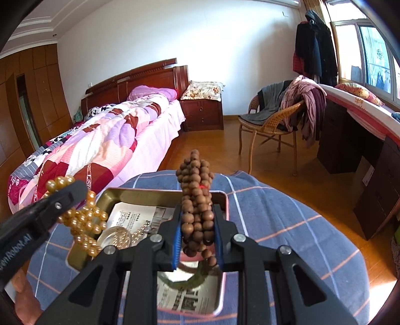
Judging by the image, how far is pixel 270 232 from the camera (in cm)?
17.5

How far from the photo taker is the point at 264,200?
0.715ft

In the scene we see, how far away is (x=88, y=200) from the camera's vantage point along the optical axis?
0.121 m

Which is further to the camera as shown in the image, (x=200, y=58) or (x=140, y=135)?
(x=200, y=58)

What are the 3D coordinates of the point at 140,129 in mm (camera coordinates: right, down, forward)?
(-382, -292, 1007)

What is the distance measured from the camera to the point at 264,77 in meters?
1.805

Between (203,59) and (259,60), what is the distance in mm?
830

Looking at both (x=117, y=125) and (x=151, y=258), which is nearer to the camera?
(x=151, y=258)

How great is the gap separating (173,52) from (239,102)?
126.1 centimetres

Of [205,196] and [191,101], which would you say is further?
[191,101]

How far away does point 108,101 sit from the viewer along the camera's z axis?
203.5 cm

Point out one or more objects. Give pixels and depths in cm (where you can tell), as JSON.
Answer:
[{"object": "blue plaid tablecloth", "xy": [287, 220], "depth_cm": 18.0}, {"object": "green bangle", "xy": [190, 281]}, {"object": "gold chain", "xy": [120, 237]}, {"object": "brown wooden bead strand", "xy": [196, 190]}]

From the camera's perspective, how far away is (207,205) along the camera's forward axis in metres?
0.104

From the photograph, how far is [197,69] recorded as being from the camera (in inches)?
73.74

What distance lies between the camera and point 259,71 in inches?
69.66

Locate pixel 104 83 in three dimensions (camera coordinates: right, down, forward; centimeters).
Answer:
(-154.6, -149.5, 195.2)

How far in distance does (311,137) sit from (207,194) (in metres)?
0.961

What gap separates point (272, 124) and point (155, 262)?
3.260 feet
